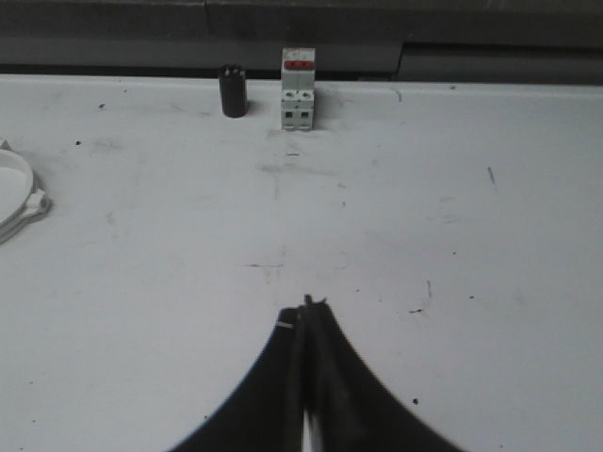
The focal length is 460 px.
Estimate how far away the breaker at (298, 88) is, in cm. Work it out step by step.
Physical size ≈ 8.5 cm
Opposite edges: (297, 129), (299, 48)
Size in pixels = √((299 - 297)² + (129 - 48)²) = 81 px
Depth = focal length · physical size / size in pixels = 460 · 8.5 / 81 = 48.3 cm
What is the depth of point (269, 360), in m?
0.09
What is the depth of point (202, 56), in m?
0.57
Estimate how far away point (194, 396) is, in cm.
33.7
